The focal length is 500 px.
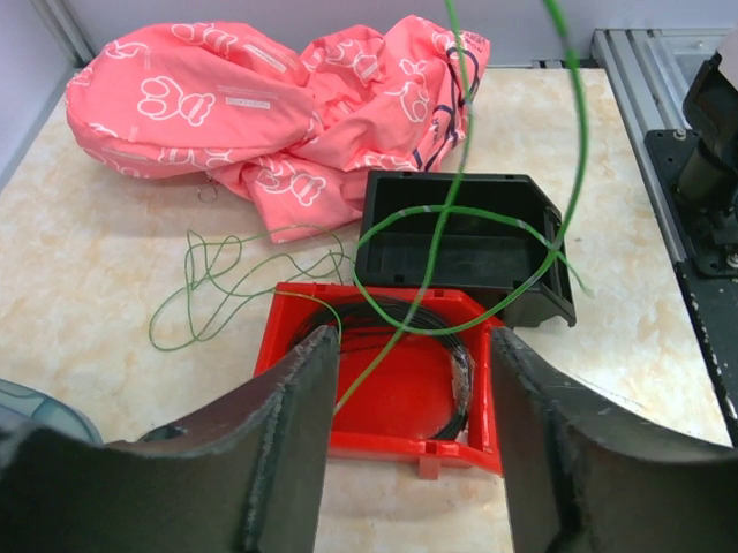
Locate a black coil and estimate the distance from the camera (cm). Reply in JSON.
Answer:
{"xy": [468, 373], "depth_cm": 38.0}

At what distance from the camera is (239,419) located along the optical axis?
0.083 meters

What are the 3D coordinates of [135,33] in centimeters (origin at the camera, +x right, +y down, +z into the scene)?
(-21.9, -23.0, 48.8)

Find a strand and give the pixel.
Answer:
(439, 225)

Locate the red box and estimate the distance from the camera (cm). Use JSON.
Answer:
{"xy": [377, 442], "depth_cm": 31.3}

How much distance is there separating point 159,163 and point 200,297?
0.418 ft

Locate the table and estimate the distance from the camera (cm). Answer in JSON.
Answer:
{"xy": [203, 292], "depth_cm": 48.4}

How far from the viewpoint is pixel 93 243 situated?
1.734ft

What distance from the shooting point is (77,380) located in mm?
444

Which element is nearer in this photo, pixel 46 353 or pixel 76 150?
pixel 46 353

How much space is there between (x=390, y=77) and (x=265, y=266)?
21.9 centimetres

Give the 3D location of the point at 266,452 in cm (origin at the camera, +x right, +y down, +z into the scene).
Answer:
(-1.6, 2.8, 8.2)

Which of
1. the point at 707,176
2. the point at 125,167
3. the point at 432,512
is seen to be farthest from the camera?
the point at 125,167

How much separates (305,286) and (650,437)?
328mm

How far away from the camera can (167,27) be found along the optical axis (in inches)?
18.96

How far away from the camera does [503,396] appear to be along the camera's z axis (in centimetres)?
12.4

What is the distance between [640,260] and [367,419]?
300 mm

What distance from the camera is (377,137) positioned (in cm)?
45.1

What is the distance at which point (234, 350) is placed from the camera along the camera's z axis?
1.464ft

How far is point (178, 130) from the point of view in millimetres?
456

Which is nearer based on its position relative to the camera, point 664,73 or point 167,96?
point 167,96
